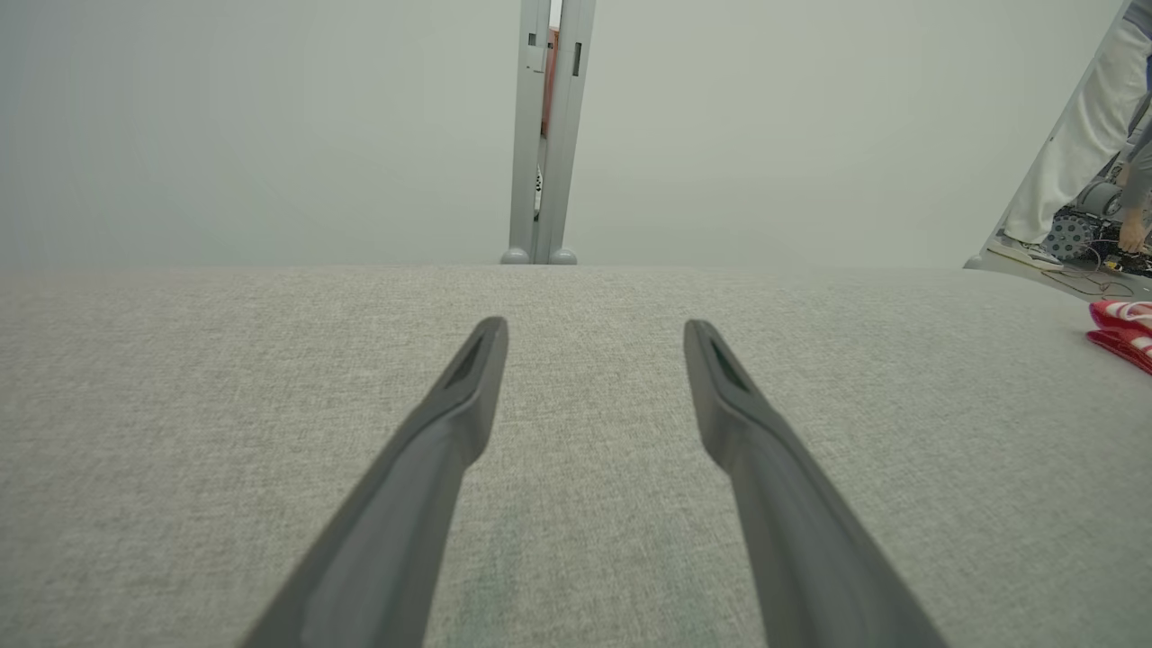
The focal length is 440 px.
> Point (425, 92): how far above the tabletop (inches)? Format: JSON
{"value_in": 2.6}
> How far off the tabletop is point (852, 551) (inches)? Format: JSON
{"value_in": 2.9}
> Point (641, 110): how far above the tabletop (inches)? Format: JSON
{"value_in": 2.8}
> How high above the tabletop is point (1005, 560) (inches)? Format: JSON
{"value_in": 0.0}
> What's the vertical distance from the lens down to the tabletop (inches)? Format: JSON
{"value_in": 4.9}
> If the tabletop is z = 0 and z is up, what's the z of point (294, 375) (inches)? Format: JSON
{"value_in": 0.0}
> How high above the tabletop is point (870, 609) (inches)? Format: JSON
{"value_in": 2.9}
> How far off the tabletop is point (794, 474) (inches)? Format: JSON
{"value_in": 2.9}
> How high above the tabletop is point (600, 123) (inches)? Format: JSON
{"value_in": 2.0}
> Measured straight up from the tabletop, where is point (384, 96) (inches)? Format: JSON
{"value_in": 2.3}
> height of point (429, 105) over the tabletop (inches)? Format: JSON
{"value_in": 2.1}
